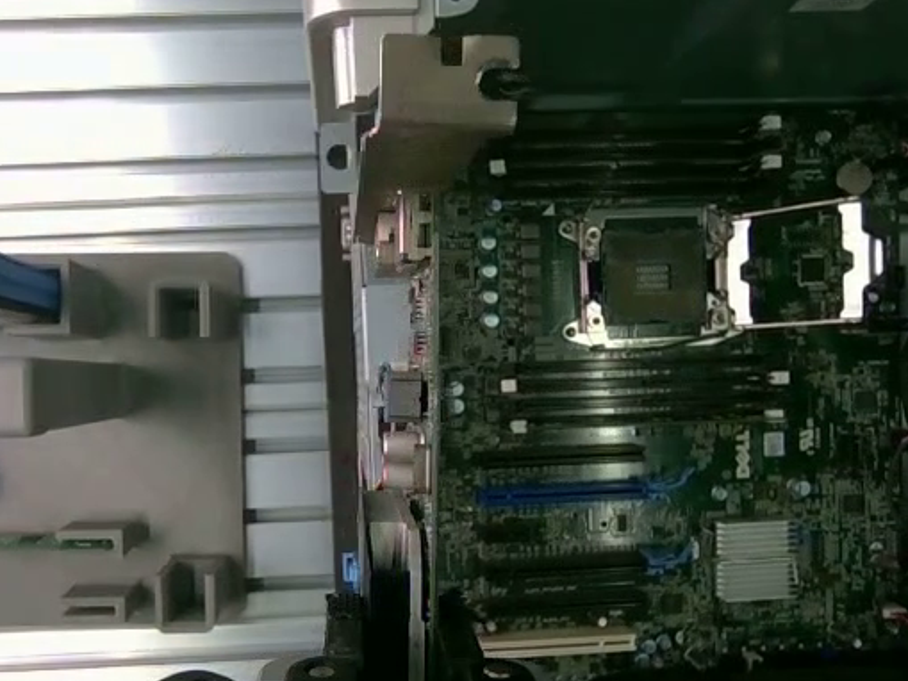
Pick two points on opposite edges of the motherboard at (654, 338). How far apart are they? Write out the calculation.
Real span ~ 30.1 cm
Edges: (650, 119), (660, 665)
Span in the image = sqrt((660 - 650)**2 + (665 - 119)**2) = 546 px
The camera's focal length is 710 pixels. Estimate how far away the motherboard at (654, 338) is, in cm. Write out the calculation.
Depth = focal length * real span / span in the image = 710 * 30.1 / 546 = 39.1 cm
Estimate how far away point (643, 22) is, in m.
0.271
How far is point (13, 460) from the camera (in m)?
0.392
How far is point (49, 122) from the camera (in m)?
0.390
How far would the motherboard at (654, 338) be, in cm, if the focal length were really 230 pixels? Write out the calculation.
Depth = focal length * real span / span in the image = 230 * 30.1 / 546 = 12.7 cm
